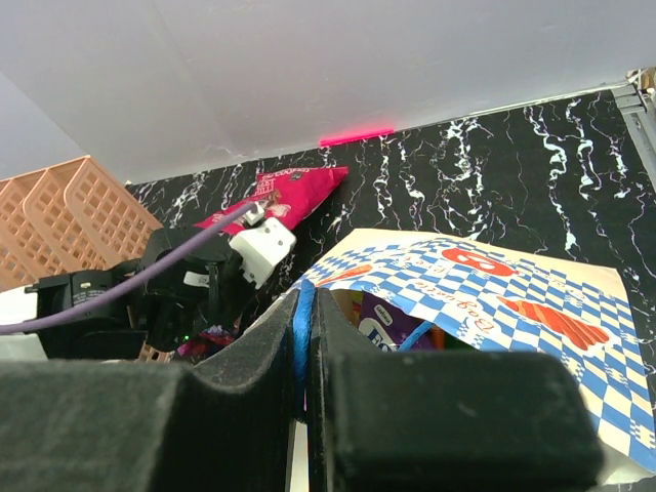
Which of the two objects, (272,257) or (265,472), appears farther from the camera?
(272,257)

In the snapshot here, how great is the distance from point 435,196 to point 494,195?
9.0 cm

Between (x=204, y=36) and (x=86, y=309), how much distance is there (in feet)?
1.941

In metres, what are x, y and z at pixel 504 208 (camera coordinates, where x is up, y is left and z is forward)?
(0.061, -0.259, 0.590)

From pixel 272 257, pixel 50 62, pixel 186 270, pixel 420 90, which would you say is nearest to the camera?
pixel 186 270

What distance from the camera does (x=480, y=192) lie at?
624 millimetres

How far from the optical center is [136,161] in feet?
3.301

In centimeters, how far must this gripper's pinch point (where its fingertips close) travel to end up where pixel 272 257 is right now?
28.0

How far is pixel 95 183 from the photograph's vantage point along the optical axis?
1.845 feet

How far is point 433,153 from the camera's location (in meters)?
0.712

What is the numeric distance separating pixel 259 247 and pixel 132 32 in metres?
0.580

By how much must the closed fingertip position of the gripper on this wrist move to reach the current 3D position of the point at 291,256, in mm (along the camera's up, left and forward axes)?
(5, 55, 538)

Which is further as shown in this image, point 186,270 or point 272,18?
point 272,18

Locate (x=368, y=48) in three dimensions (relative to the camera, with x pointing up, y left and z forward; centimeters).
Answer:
(34.8, -6.9, 69.3)

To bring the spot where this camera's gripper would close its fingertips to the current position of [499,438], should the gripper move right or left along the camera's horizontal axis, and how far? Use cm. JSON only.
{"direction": "right", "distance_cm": 2.1}

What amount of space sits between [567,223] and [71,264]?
0.711 metres

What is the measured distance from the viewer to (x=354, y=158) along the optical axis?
784mm

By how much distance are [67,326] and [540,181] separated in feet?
2.015

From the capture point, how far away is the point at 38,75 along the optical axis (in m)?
0.840

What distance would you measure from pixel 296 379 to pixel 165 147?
37.74 inches

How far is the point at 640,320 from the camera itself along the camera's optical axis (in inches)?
17.33

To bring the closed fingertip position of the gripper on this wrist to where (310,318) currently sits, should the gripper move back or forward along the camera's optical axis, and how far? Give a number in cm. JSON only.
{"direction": "back", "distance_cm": 2.7}

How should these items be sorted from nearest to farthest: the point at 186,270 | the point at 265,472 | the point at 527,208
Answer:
1. the point at 265,472
2. the point at 186,270
3. the point at 527,208

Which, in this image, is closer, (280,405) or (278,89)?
(280,405)

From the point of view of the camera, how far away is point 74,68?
0.814 meters

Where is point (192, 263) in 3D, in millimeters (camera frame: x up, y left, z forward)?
(-12, 121, 357)

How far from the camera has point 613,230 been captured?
1.678ft
